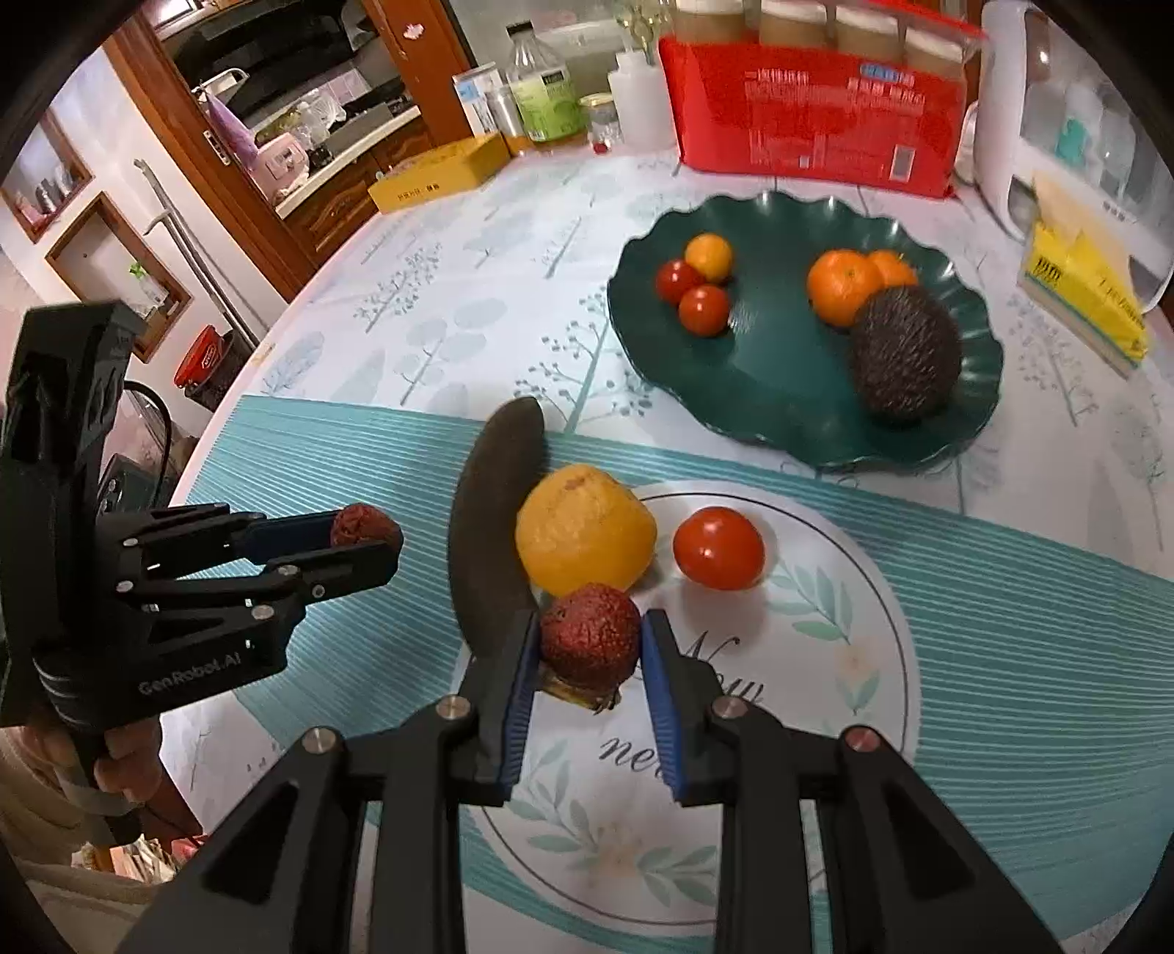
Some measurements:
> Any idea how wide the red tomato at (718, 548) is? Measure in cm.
Somewhere near 3.7 cm.
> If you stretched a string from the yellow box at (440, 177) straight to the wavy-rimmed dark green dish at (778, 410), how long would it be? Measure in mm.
Estimated: 512 mm.
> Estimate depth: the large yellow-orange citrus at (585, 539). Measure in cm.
The depth is 15.3 cm.
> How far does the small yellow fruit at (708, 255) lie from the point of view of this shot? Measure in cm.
About 23.2 cm from the camera.
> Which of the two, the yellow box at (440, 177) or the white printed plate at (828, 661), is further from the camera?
Farther: the yellow box
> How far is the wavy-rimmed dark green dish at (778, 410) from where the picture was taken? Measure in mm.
Close to 201 mm.
